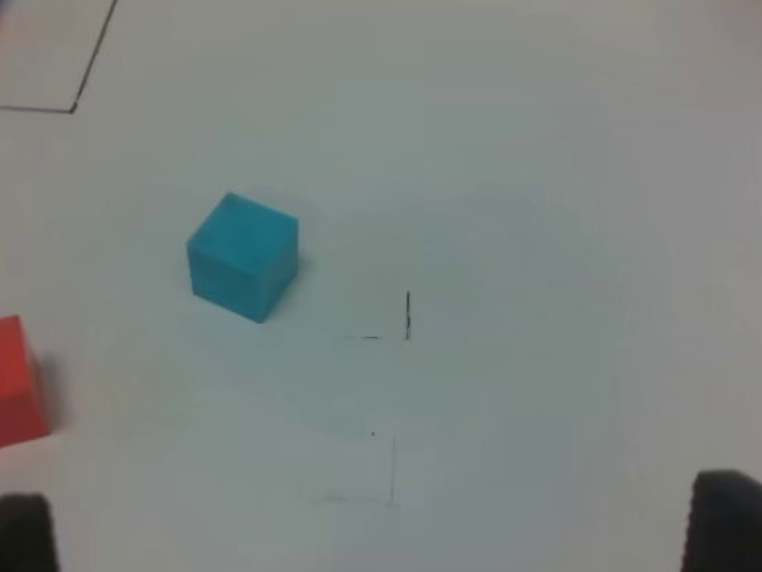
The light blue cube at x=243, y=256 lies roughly 30cm from the fingertips.
